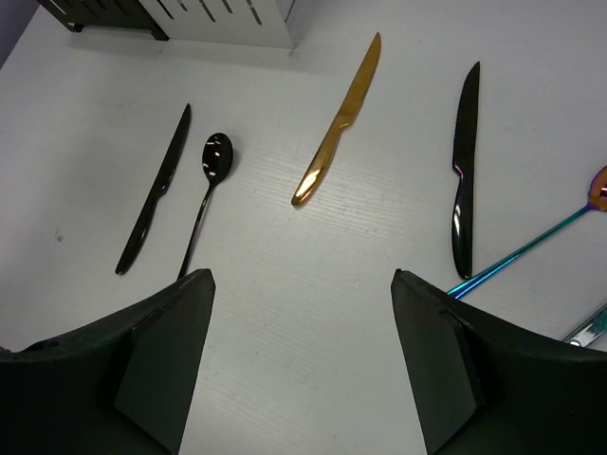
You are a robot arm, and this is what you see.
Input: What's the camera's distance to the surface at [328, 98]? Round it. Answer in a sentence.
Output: As far as I can tell, the surface at [328, 98] is 40 cm from the camera.
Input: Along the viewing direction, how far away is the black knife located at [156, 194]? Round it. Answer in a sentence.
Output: In this image, the depth of the black knife located at [156, 194] is roughly 42 cm.
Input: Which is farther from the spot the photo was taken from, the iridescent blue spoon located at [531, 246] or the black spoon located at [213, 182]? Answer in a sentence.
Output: Comparing the iridescent blue spoon located at [531, 246] with the black spoon located at [213, 182], the object at greater depth is the black spoon.
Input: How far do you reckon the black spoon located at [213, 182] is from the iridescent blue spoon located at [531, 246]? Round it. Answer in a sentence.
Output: A straight line from the black spoon located at [213, 182] to the iridescent blue spoon located at [531, 246] would be 31 cm long.
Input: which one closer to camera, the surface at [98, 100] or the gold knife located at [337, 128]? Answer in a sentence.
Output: Measured from the camera, the closer of the surface at [98, 100] and the gold knife located at [337, 128] is the gold knife located at [337, 128].
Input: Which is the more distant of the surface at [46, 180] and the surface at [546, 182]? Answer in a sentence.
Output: Comparing how far the surface at [46, 180] and the surface at [546, 182] are from the camera, the farther is the surface at [46, 180].
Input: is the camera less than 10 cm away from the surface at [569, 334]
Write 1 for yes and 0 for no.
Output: 0
